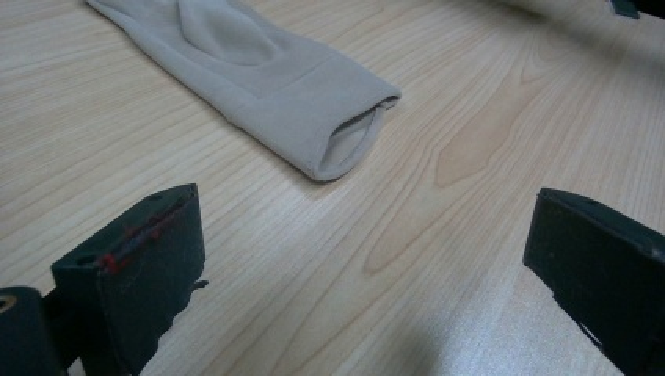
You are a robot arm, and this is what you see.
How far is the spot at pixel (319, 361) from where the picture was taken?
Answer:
10.7 cm
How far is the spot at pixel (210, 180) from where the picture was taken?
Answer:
14.9 cm
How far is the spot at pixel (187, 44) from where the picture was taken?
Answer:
21.7 cm
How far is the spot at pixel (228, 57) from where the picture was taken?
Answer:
21.2 cm
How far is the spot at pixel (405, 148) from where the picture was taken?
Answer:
17.6 cm
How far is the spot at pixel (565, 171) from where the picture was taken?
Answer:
17.8 cm
